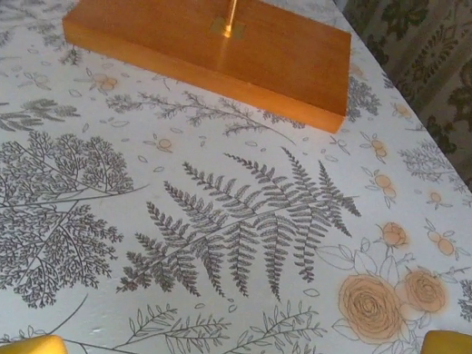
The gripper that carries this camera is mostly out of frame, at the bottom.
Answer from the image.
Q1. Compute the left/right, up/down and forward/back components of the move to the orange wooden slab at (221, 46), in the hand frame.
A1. 1.4 centimeters to the left; 7.6 centimeters up; 22.8 centimeters forward.

